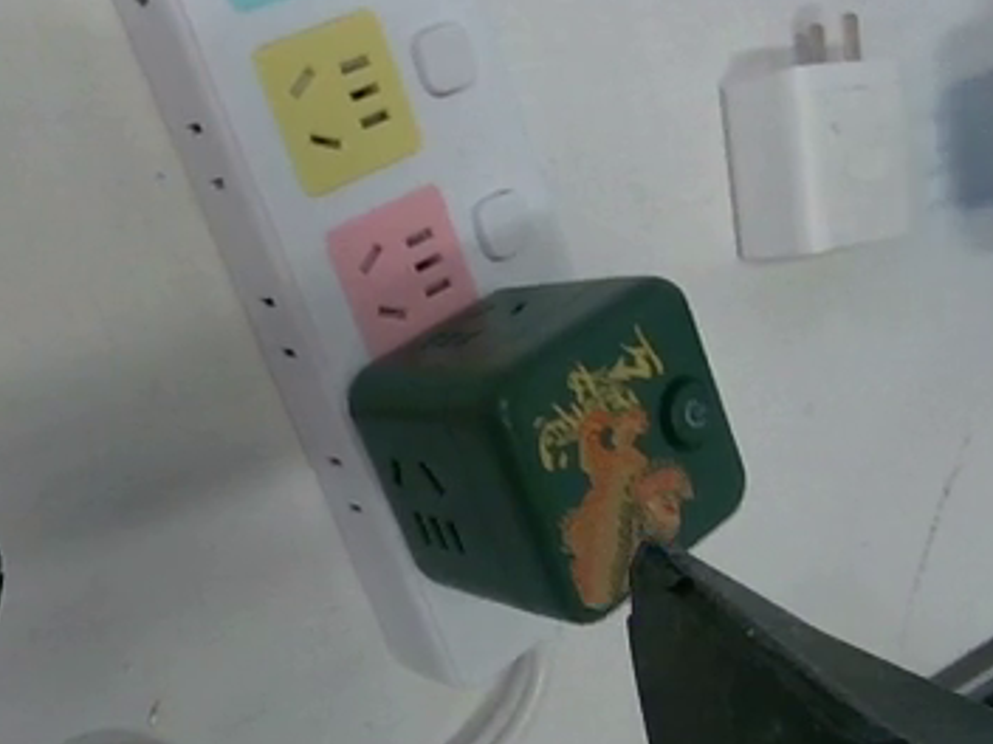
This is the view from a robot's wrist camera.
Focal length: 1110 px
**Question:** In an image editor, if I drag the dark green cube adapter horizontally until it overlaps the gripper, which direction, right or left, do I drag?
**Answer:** left

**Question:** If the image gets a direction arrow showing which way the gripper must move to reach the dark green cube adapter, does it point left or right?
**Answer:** right

